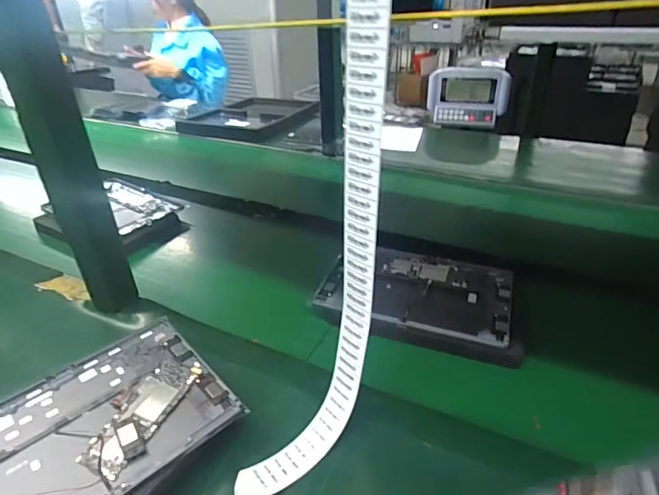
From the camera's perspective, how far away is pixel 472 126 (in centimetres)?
147.5

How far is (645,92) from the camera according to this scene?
85.82 inches

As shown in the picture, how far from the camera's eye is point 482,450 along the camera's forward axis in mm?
414

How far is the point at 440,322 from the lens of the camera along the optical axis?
571 mm

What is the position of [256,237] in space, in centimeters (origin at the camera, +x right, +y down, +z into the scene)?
(-14.8, -2.0, 89.1)

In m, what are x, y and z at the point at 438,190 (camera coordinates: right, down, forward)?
(0.315, -0.166, 1.267)

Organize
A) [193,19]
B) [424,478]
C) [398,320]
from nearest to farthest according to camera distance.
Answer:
[424,478]
[398,320]
[193,19]

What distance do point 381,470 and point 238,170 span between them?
122.0 cm

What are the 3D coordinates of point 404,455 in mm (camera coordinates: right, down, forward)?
(73, 202, 424)

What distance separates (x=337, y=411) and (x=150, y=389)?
19.2 centimetres

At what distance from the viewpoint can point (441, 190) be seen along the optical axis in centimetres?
125.6

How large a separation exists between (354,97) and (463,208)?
0.97 m

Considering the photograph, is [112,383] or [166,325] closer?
[112,383]

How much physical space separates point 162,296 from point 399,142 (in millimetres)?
792

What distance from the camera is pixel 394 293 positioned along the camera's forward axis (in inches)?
24.53

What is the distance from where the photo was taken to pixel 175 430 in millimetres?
412

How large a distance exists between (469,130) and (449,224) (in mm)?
425

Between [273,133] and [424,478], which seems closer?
[424,478]

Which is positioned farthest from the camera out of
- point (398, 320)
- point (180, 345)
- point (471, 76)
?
point (471, 76)

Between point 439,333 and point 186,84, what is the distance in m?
1.65

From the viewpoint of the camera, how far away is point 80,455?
1.266 feet

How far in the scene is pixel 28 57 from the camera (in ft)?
1.47
